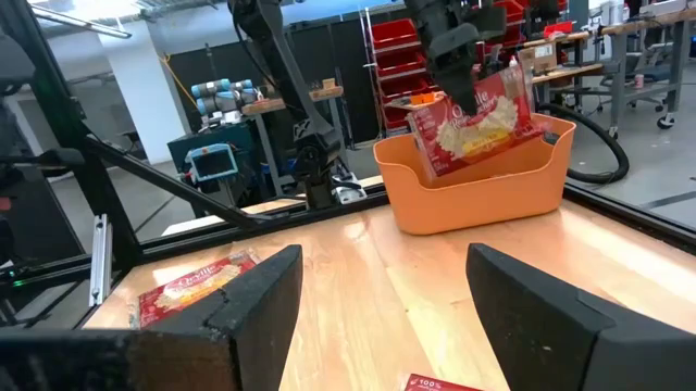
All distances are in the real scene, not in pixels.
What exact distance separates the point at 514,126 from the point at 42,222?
10.635 ft

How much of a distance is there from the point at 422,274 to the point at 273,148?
2406mm

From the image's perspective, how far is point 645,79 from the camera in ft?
10.67

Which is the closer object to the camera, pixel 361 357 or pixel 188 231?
pixel 361 357

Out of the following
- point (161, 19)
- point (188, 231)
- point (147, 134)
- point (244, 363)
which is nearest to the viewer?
point (244, 363)

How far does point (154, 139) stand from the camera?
4.66 meters

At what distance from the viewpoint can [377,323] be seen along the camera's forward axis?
35.9cm

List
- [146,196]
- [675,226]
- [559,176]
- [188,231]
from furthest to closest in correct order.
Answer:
[146,196], [188,231], [559,176], [675,226]

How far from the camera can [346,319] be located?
14.65 inches

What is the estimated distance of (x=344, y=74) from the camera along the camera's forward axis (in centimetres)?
397.0

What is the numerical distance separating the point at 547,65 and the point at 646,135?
41.71 inches

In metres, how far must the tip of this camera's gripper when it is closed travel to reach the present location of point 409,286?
0.31

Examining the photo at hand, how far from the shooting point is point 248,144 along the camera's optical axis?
251.9cm

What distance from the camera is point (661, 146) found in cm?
277.7

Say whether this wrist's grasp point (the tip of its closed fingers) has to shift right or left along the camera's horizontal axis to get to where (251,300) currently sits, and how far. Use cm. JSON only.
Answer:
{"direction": "left", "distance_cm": 3.0}

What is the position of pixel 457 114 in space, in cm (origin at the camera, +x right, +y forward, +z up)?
(15.1, 49.4, 11.6)

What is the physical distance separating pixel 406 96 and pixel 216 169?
6.735ft

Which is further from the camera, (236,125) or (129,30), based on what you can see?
(129,30)

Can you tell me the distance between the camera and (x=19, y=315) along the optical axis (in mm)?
2274

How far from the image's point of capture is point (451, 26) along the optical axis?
0.46m

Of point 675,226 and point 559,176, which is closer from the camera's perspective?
point 675,226

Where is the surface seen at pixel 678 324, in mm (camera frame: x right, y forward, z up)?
(267, 283, -103)

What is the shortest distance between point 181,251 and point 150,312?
198 mm

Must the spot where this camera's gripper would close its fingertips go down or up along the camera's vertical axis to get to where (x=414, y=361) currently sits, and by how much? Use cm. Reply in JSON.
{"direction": "down", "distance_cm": 12.4}

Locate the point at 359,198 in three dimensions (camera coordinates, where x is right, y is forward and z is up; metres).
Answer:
(0.017, 0.646, -0.002)

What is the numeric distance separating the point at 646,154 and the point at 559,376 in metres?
3.47

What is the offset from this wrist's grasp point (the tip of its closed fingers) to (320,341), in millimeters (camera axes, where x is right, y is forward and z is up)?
(-40, 241, -126)
